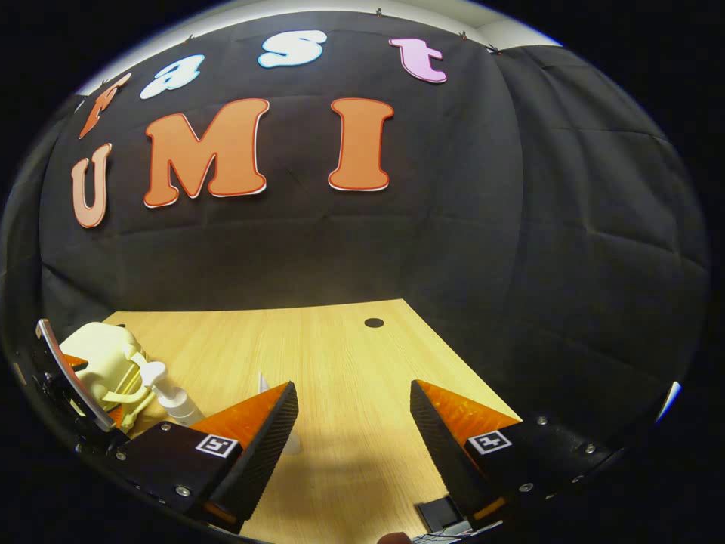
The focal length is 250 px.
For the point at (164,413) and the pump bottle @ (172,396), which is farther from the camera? The point at (164,413).
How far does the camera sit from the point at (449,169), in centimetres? 63.0 centimetres.
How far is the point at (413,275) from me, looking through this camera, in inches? 29.9 inches.
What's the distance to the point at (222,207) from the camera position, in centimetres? 51.3 centimetres.
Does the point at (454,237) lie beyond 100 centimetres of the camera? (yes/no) No.
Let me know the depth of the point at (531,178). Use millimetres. 515 millimetres.
